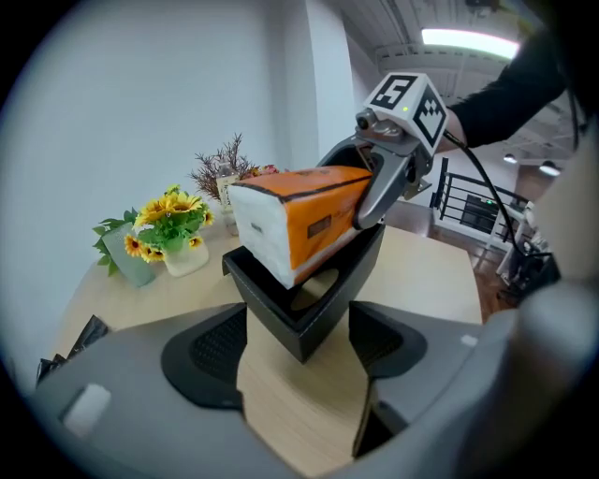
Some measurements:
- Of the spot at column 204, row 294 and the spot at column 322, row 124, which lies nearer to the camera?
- the spot at column 204, row 294
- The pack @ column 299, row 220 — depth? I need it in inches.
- 3.3 inches
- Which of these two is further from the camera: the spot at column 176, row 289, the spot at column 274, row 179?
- the spot at column 176, row 289
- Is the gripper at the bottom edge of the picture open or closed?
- It is open.
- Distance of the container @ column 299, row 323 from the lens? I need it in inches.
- 3.5 inches
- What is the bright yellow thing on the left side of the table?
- It is a bunch of yellow sunflower-like flowers in a pale pot.
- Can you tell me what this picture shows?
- A hand-held gripper holds an orange and white soft pack over a black box on a light wooden table, with potted flowers behind and another gripper's open jaws in the foreground.
